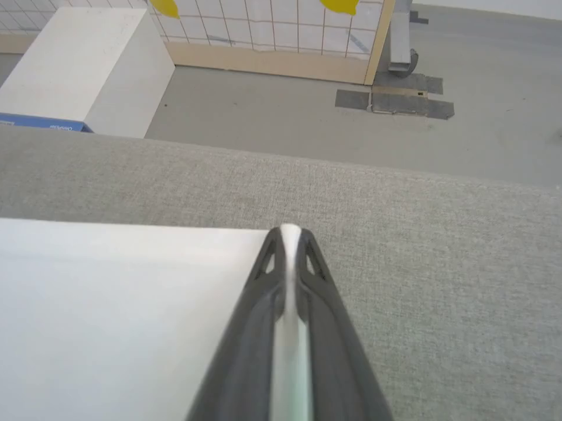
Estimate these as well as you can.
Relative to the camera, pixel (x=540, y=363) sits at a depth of 11.8 cm.
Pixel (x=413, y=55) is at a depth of 61.1 cm.
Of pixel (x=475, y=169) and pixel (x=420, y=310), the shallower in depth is pixel (x=420, y=310).
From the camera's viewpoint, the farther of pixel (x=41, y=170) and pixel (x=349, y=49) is pixel (x=349, y=49).
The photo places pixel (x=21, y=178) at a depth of 17.5 cm.
